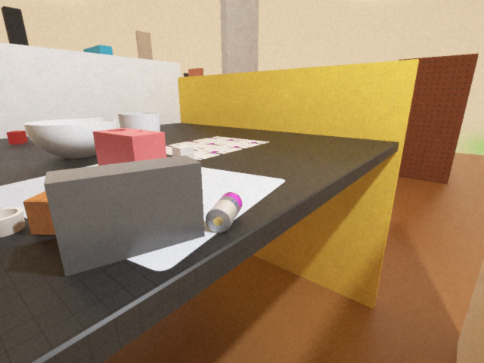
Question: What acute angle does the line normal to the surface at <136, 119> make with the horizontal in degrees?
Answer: 1 degree

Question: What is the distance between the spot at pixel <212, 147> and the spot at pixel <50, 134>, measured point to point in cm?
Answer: 36 cm

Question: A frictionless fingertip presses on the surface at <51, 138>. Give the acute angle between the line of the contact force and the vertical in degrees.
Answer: 74 degrees

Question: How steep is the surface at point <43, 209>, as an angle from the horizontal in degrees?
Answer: 90 degrees

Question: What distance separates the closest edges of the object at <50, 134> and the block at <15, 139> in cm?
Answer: 23 cm

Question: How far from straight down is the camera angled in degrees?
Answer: 73 degrees

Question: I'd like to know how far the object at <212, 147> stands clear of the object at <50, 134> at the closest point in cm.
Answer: 7 cm

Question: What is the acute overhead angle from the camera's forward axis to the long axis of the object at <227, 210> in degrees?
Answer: 14 degrees

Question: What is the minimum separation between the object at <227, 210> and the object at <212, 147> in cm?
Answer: 28 cm

